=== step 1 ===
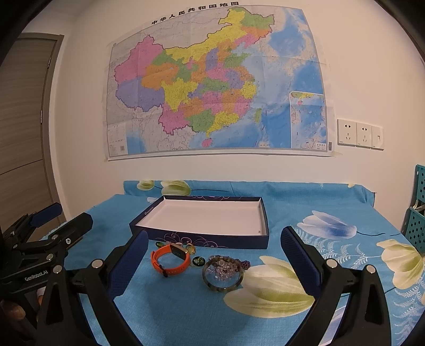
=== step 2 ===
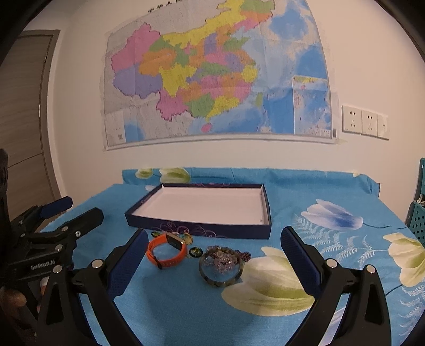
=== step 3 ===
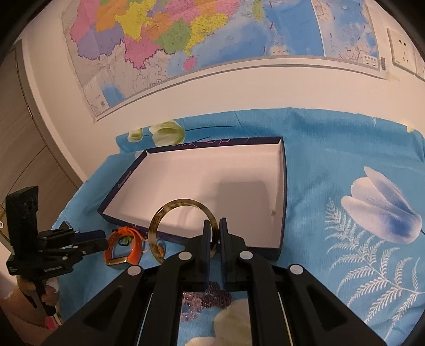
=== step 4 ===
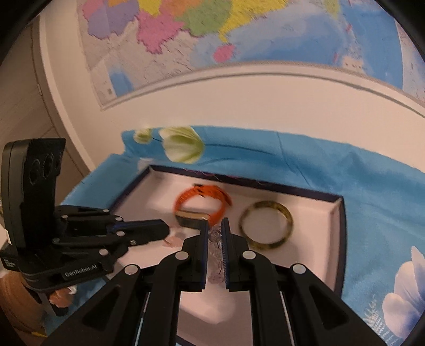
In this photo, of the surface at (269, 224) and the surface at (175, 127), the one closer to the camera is the surface at (269, 224).
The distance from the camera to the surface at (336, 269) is 10.3 cm.
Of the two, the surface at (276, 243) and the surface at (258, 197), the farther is the surface at (258, 197).
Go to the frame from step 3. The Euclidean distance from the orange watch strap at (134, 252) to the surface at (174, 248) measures 5.4 cm.
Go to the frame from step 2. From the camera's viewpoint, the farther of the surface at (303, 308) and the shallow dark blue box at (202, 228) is the shallow dark blue box at (202, 228).
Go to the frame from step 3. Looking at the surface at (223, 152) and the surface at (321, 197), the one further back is the surface at (223, 152).
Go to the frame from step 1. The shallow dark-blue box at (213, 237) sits 28.8 cm from the camera.
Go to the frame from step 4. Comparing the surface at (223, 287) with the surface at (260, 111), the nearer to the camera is the surface at (223, 287).
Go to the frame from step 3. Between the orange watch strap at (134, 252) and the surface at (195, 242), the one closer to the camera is the surface at (195, 242).
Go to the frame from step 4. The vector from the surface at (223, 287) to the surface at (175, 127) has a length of 31.9 cm.
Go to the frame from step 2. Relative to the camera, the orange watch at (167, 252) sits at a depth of 25.2 cm.
